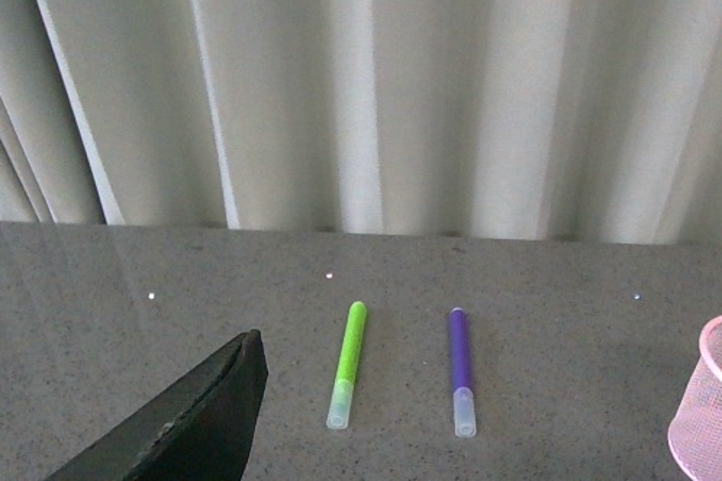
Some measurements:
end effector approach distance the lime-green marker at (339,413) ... 23.0 cm
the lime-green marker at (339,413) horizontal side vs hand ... left
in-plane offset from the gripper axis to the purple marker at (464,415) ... right: 1.0 cm and down: 26.6 cm
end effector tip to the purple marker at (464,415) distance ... 35.2 cm
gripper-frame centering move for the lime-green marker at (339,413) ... left: 8.3 cm and down: 26.3 cm
